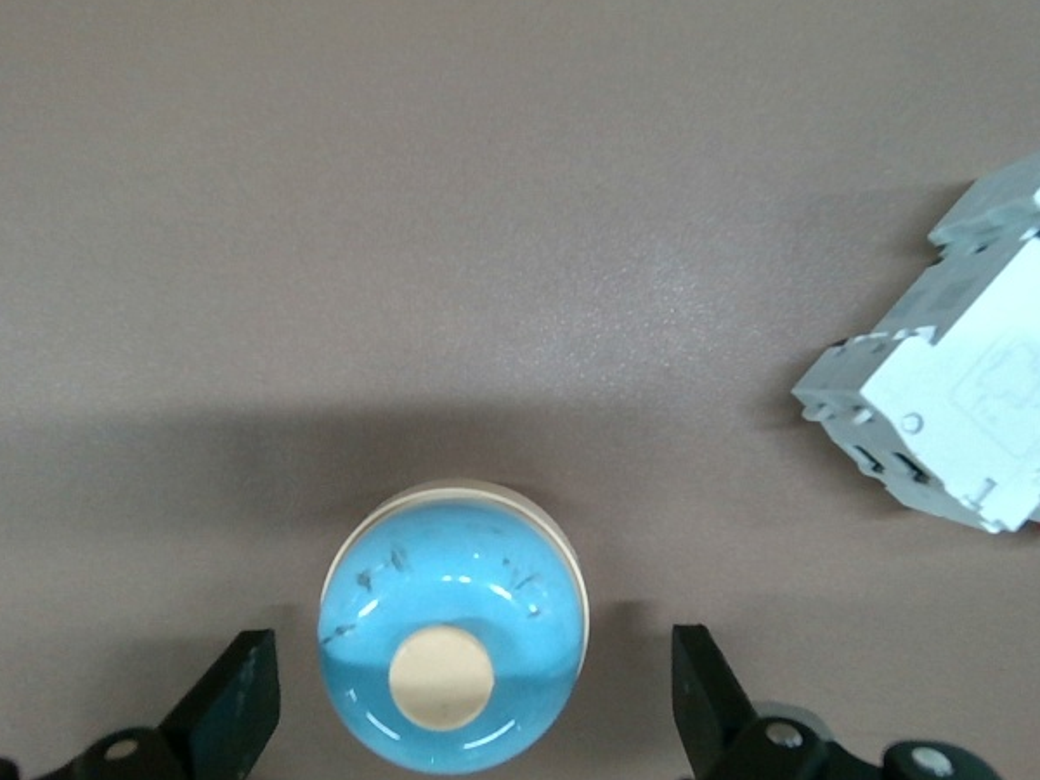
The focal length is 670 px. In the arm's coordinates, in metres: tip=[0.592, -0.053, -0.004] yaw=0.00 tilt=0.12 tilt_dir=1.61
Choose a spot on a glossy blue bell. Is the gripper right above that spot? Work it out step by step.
Glossy blue bell: pixel (451, 649)
Spot straight below the gripper: (474, 640)
Offset right in the picture: about -0.001 m
Offset up in the picture: about 0.012 m
Picture right, in the arm's axes = (cos(yaw), sin(yaw)) = (cos(0.00), sin(0.00)) = (1.000, 0.000)
Picture up, in the arm's axes = (-sin(yaw), cos(yaw)) = (0.000, 1.000)
Move = offset right * picture right + offset up * picture up = -0.001 * (1.000, 0.000) + 0.012 * (0.000, 1.000) = (-0.001, 0.012) m
Target = tip + move = (0.592, -0.053) + (-0.001, 0.012) = (0.591, -0.041) m
Distance to move = sqrt((-0.001)^2 + 0.012^2) = 0.012 m
Lined up (within 0.02 m)? 0.012 < 0.02, so yes
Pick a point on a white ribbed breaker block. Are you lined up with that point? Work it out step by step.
White ribbed breaker block: pixel (957, 411)
Spot straight below the gripper: (474, 640)
Offset right in the picture: about 0.099 m
Offset up in the picture: about 0.056 m
Picture right, in the arm's axes = (cos(yaw), sin(yaw)) = (cos(0.00), sin(0.00)) = (1.000, 0.000)
Picture up, in the arm's axes = (-sin(yaw), cos(yaw)) = (0.000, 1.000)
Move = offset right * picture right + offset up * picture up = 0.099 * (1.000, 0.000) + 0.056 * (0.000, 1.000) = (0.099, 0.056) m
Target = tip + move = (0.592, -0.053) + (0.099, 0.056) = (0.691, 0.003) m
Distance to move = sqrt(0.099^2 + 0.056^2) = 0.114 m
Lined up (within 0.02 m)? 0.114 >= 0.02, so no
